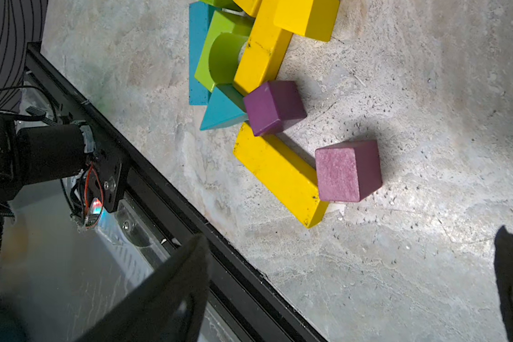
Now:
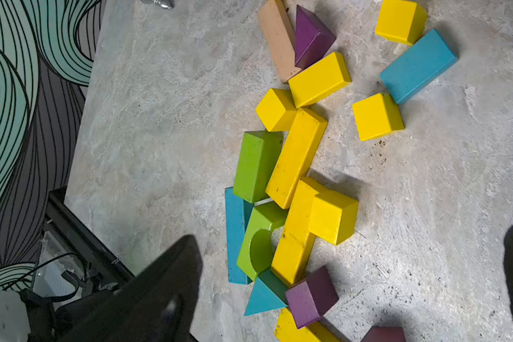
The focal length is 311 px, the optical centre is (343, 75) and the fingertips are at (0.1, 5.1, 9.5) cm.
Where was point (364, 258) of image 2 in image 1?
[340, 67]
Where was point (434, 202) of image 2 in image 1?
out of view
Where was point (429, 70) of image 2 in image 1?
out of view
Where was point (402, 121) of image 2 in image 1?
out of view
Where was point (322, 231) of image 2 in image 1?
[290, 22]
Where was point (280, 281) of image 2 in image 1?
[240, 93]
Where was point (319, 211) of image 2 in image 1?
out of view
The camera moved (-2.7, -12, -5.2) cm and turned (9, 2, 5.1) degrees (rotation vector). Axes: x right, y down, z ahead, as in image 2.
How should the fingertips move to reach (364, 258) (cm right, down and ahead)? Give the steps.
In image 1: (340, 67)
Lens distortion: small, but non-square pixels can throw off triangulation
Depth ≈ 27.3 cm
Right of the camera ≈ 1.8 cm
Down from the camera ≈ 15.0 cm
From the fingertips = (right, down, depth) - fingertips = (1.8, 15.0, 27.3) - (0.1, 5.1, 9.5) = (1.7, 9.9, 17.8) cm
Between the fingers? no
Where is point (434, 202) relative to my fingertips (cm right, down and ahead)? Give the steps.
In image 1: out of view, so can't triangulate
Depth ≈ 25.1 cm
Right of the camera ≈ 7.3 cm
Down from the camera ≈ 9.6 cm
From the fingertips = (right, down, depth) - fingertips = (7.3, 9.6, 25.1) - (0.1, 5.1, 9.5) = (7.2, 4.5, 15.6) cm
Between the fingers? no
